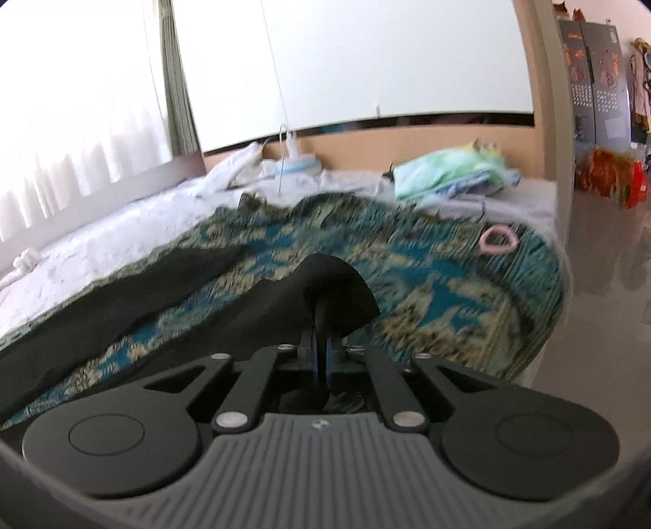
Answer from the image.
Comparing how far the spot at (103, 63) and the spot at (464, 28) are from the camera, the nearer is the spot at (464, 28).
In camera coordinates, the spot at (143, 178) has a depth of 56.3 inches.
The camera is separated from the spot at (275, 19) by 29.6 inches.
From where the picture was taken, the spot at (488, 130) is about 20.9 inches away.
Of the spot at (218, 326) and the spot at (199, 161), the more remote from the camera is the spot at (199, 161).
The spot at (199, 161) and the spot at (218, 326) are 64.0 inches apart.
